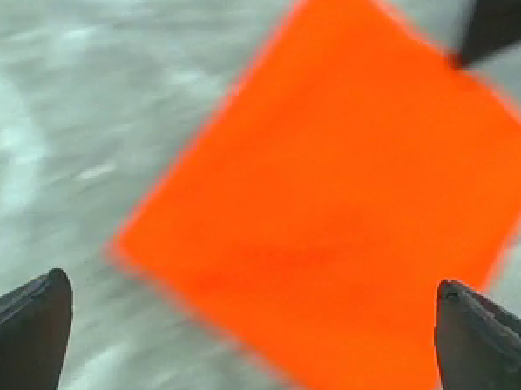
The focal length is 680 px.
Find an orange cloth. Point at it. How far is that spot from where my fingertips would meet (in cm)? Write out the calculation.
Where the fingertips would meet: pixel (250, 292), depth ≈ 14.9 cm
Orange cloth: pixel (363, 173), depth ≈ 44.9 cm
Forward = object depth - fingertip depth = 44.9 - 14.9 = 30.0 cm
Right of the fingertips ≈ 6.2 cm
Down from the fingertips ≈ -4.3 cm
Total distance = sqrt(forward^2 + right^2 + down^2) = sqrt(30.0^2 + 6.2^2 + (-4.3)^2) = 30.9 cm
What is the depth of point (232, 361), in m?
0.393
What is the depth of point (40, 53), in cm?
43.4
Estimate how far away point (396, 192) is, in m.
0.451
